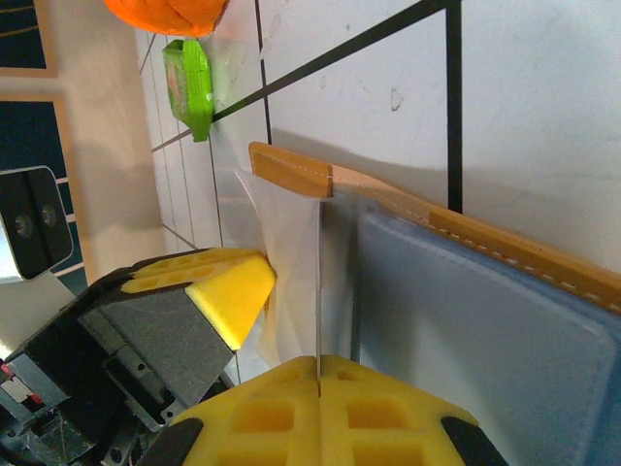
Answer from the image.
Estimate how far the point at (323, 393) lies from the point at (339, 383) in the physical scene. Answer in a sentence. Answer: Measured in 3D, the distance from the point at (339, 383) to the point at (323, 393) is 0.005m.
Say which is nearer to the lens: the point at (40, 366) or the point at (246, 386). Answer in a sentence. Answer: Comparing the point at (40, 366) with the point at (246, 386), the nearer to the camera is the point at (246, 386).
From where this photo was taken, how far away is the point at (339, 383)? Answer in a sentence. Answer: The estimated depth of the point at (339, 383) from the camera is 0.074m.
distance from camera to the point at (323, 393)? Answer in a sentence. Answer: The picture puts the point at (323, 393) at a depth of 0.071m.
is the camera less than 0.03m away from the point at (566, 61)
(yes/no) Answer: no
How far from the camera would you say the point at (328, 383) is? Answer in a sentence. Answer: The point at (328, 383) appears at a camera distance of 0.074m.
Depth of the point at (559, 443) from the viewer? Answer in a sentence. Answer: The distance between the camera and the point at (559, 443) comes out to 0.067m.
